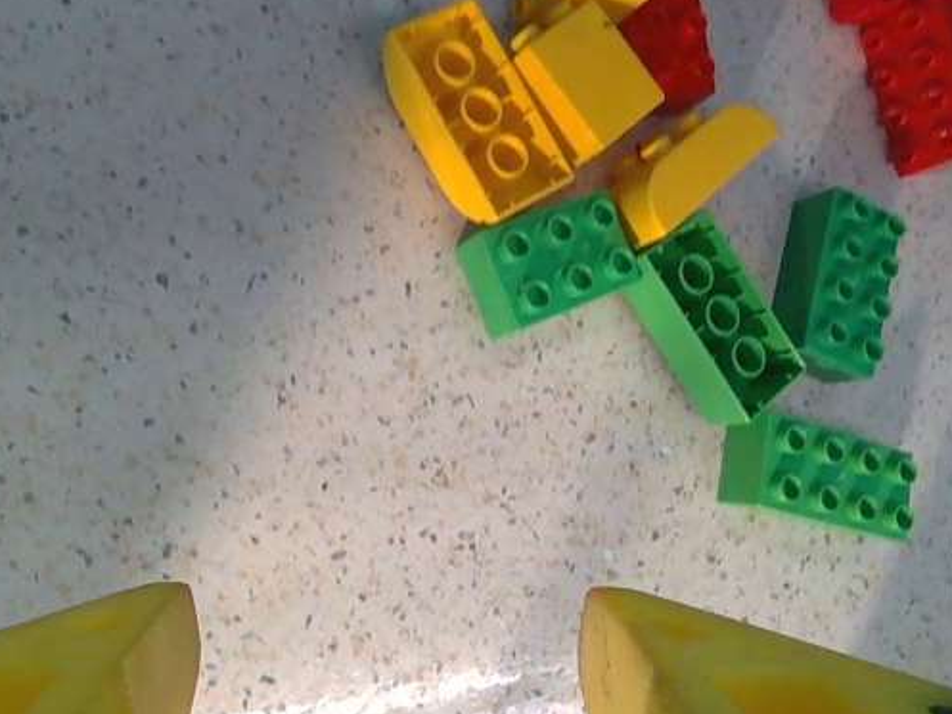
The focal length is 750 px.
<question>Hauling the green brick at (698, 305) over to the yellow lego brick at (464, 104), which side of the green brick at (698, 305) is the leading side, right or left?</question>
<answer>Left</answer>
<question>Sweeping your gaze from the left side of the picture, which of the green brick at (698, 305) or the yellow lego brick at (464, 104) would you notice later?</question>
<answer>The green brick</answer>
